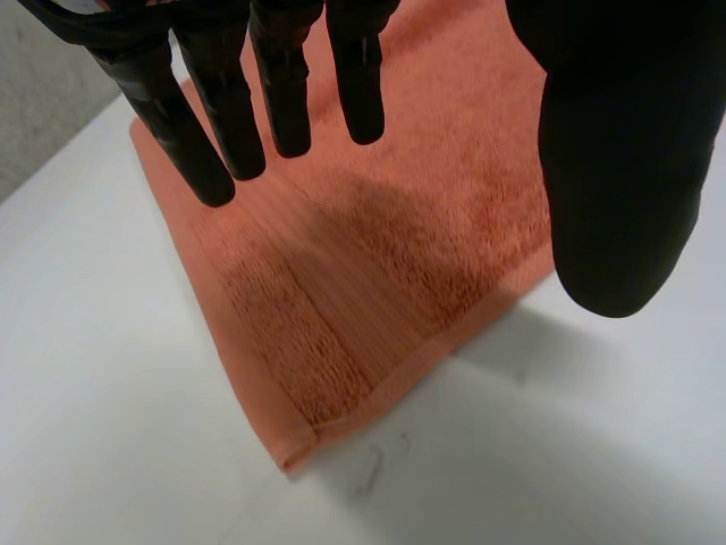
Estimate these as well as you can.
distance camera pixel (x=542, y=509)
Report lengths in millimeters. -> Roughly 116 millimeters from the viewpoint.
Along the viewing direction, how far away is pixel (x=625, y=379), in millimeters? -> It's 126 millimeters away.
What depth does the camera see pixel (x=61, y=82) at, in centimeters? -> That's 50.6 centimeters.
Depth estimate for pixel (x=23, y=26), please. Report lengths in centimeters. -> 46.9 centimeters.
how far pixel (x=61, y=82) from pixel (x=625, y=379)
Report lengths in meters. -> ~0.621 meters
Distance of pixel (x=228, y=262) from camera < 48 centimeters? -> yes
